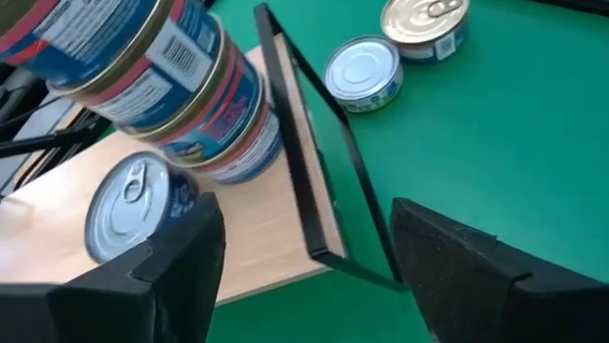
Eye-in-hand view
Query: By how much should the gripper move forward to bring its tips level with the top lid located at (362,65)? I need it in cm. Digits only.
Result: 30.2
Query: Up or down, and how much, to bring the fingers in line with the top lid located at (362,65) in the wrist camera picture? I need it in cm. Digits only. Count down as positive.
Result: -0.9
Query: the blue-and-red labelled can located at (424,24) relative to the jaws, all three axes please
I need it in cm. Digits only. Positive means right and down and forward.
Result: (14.3, -5.2, 28.8)
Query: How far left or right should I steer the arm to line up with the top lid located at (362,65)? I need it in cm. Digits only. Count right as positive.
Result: 8.5
